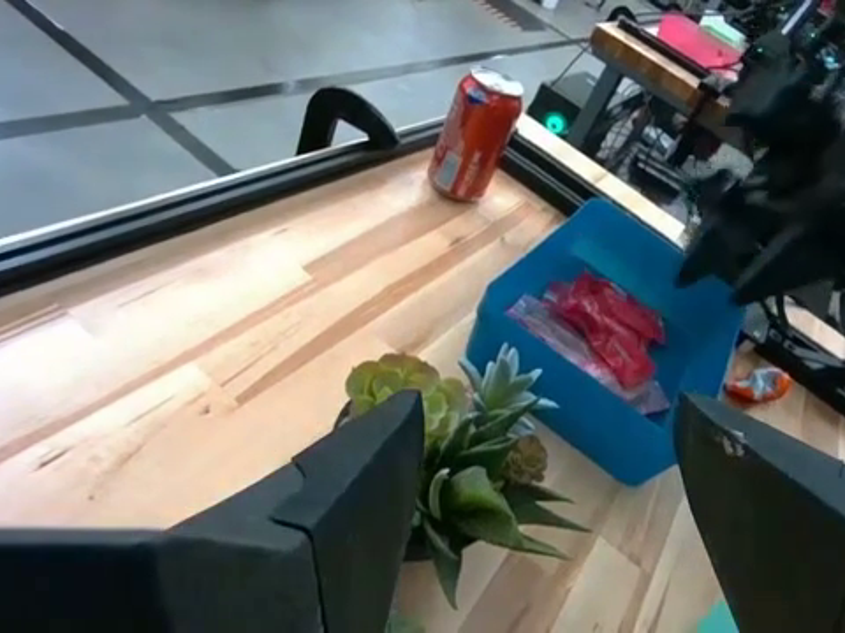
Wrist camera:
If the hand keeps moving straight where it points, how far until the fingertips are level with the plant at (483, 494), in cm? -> Looks like 10.5 centimeters.
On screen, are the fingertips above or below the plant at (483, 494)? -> In the frame, the fingertips are above the plant at (483, 494).
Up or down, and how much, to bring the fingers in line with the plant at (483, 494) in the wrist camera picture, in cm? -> Move 9.6 centimeters down.
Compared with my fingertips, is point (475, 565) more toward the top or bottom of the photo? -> Point (475, 565) is nearer the bottom of the photo than the fingertips.
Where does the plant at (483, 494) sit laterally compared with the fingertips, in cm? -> Roughly 1.9 centimeters left for the plant at (483, 494).
